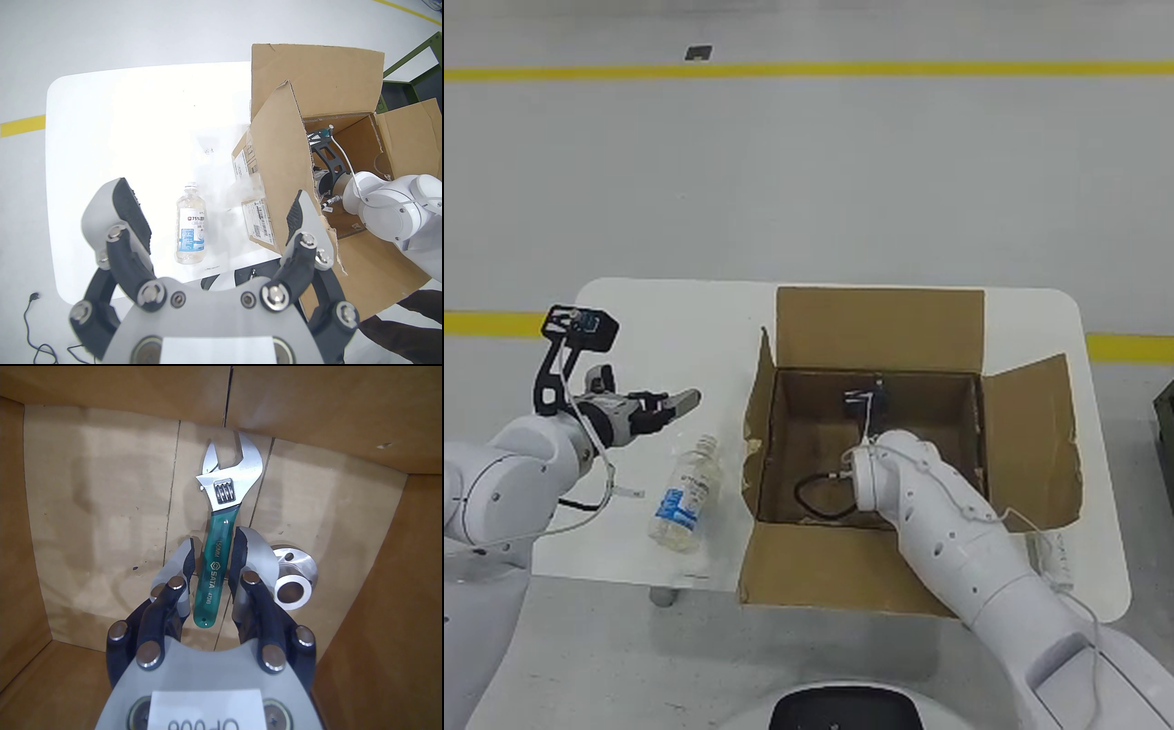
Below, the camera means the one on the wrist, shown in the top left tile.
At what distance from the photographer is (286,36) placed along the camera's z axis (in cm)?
139.0

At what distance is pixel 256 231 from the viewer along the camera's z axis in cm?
36.1

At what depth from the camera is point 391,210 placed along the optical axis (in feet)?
0.68

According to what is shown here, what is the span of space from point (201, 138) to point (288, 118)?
0.29 m

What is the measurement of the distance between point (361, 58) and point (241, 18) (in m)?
1.63

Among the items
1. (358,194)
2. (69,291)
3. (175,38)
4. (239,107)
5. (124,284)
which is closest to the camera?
(124,284)

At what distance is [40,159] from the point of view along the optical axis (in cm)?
92.2

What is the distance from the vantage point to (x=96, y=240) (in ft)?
0.27

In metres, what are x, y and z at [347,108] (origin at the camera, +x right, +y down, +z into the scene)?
(0.281, -0.161, 0.331)

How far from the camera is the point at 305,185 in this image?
182mm

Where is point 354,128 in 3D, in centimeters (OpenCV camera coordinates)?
(35.1, -14.0, 39.1)

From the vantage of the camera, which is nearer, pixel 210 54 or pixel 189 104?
pixel 189 104

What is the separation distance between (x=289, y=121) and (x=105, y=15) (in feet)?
6.01

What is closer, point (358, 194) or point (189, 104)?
point (358, 194)

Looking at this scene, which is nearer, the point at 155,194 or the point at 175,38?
the point at 155,194

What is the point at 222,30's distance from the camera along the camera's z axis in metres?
1.30

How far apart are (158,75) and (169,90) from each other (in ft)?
0.18

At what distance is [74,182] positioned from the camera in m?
0.39

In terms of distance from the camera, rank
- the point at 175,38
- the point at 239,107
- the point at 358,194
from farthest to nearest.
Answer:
the point at 175,38 → the point at 239,107 → the point at 358,194

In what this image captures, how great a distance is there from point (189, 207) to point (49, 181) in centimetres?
35.5

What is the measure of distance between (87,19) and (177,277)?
1.89m

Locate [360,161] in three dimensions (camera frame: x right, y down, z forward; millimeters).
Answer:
(366, -57, 395)

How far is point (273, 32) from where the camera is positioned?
1.38 metres
